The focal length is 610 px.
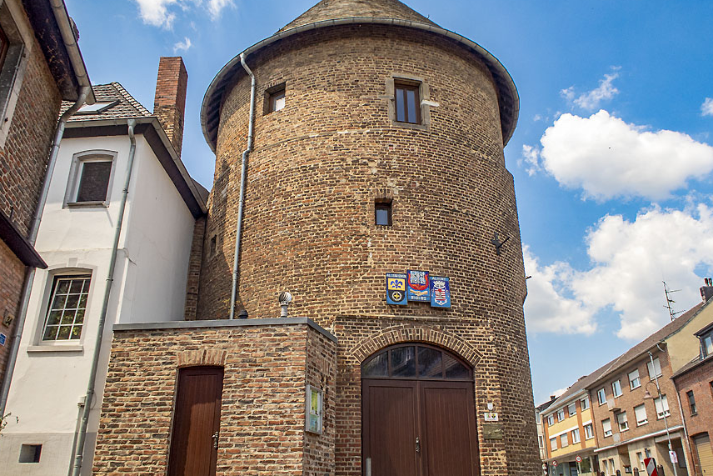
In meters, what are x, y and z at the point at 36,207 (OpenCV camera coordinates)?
(-4.81, -0.45, 9.23)

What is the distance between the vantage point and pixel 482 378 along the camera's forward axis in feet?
42.6

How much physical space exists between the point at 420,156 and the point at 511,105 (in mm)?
5353

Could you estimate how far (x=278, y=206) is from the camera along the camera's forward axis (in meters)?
14.6

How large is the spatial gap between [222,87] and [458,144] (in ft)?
24.4

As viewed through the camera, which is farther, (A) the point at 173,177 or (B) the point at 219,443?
(A) the point at 173,177

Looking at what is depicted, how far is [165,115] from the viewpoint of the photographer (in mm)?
17943

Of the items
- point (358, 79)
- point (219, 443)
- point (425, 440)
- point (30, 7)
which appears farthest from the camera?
point (358, 79)

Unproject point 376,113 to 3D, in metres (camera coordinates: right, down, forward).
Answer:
(0.49, -3.08, 15.17)

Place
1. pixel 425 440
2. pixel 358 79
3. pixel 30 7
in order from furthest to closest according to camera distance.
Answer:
pixel 358 79 > pixel 425 440 > pixel 30 7

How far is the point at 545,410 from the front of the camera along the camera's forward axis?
59119mm

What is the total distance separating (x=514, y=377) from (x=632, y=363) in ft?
90.3

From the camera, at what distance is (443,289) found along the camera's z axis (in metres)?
13.4

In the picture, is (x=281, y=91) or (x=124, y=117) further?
(x=281, y=91)

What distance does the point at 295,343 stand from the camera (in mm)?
10789

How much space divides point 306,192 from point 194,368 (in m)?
5.08

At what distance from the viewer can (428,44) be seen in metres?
16.3

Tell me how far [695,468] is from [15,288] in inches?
1272

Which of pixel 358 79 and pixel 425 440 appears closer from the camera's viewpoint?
pixel 425 440

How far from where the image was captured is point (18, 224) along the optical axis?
875 cm

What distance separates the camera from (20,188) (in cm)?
876

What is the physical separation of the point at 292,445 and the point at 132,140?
7.76 m

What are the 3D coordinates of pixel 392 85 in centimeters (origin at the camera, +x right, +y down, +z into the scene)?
(92, -389, 1559)
